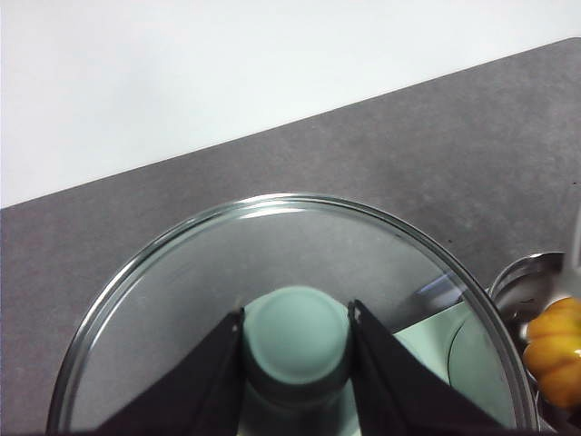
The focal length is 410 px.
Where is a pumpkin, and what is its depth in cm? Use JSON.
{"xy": [551, 356], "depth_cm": 29.0}
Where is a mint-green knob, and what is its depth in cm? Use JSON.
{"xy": [295, 326], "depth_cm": 10.8}
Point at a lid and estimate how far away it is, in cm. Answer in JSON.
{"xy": [249, 249], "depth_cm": 17.6}
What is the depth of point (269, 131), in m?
0.635
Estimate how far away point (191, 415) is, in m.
0.074
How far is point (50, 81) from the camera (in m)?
0.442
